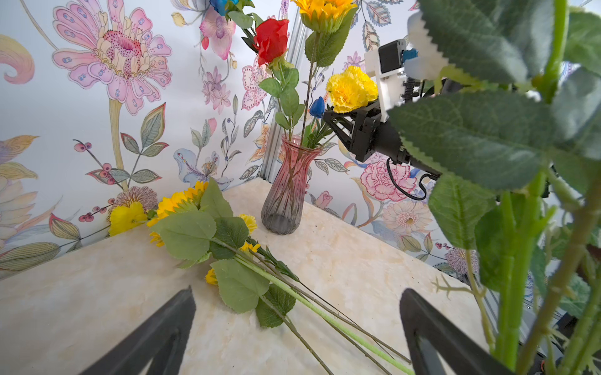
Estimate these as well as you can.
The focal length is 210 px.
Q: Tell me the distance between the camera and the surface at (284,109). Answer in a sentence.
A: Looking through the camera, the surface at (284,109) is about 41 cm away.
Q: Work out whether the surface at (500,113) or the surface at (485,244) is the more distant one. Answer in a sentence.
A: Depth comparison of the surface at (500,113) and the surface at (485,244): the farther is the surface at (485,244).
Q: How far is the surface at (337,12) from me, looking through this camera? Answer in a sentence.
A: The camera is separated from the surface at (337,12) by 27 cm.
Q: Estimate the camera's range to the surface at (99,214). Tell me briefly.
A: The scene depth at the surface at (99,214) is 37 cm.
Q: Estimate the camera's range to the surface at (275,76). Answer in a sentence.
A: The camera is separated from the surface at (275,76) by 40 cm.
